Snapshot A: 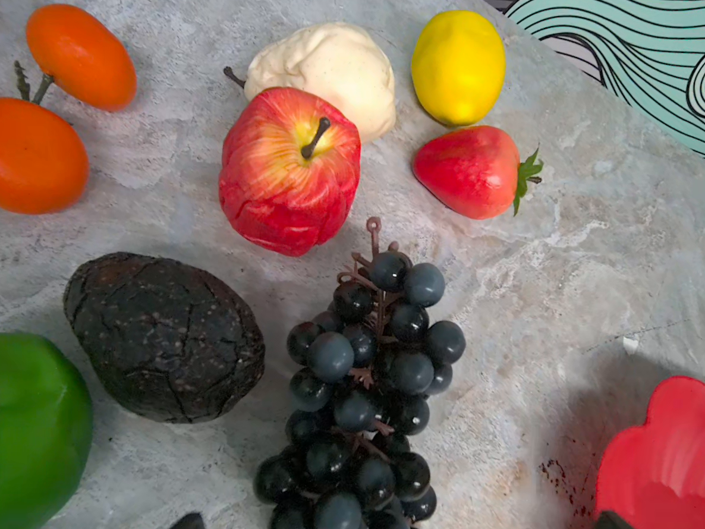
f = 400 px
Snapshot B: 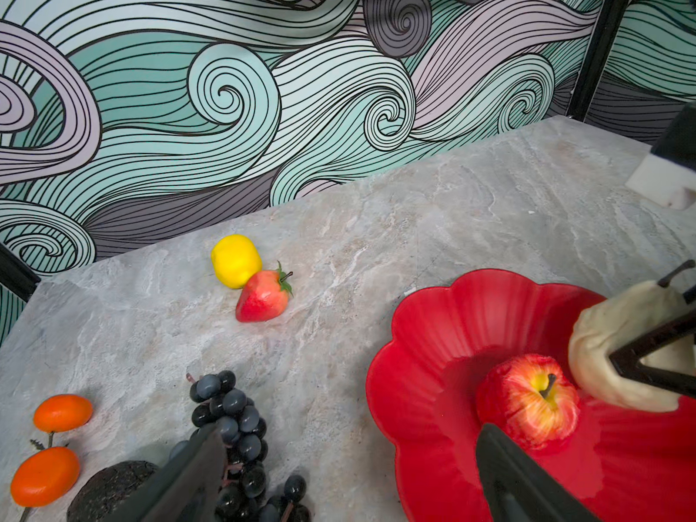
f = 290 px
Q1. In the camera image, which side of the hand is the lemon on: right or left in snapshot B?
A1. Left

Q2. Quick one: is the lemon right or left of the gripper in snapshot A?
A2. Right

